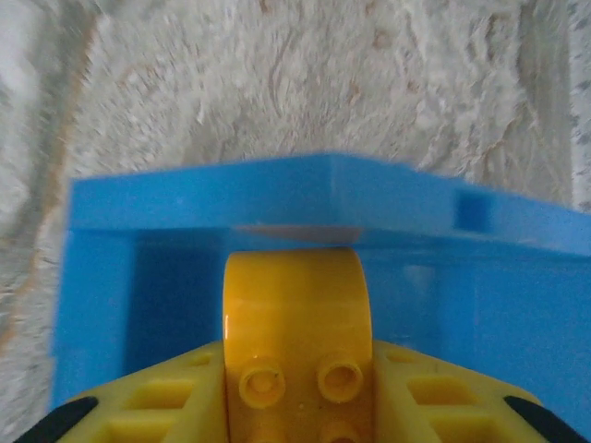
### Tell me: point (x=6, y=289) or point (x=319, y=284), which is nearer the camera?
Point (x=319, y=284)

### Which sits in front relative to the camera, point (x=90, y=254) or point (x=21, y=29)?
Point (x=90, y=254)

### At what distance from the camera does point (x=428, y=236) appear? A rough figure will do.
6 cm

### How far does the camera sit from point (x=260, y=332)? A rough figure will do.
8 cm

### Tell me the distance between point (x=260, y=332) and point (x=428, y=236). A rough figure will do.
4 cm

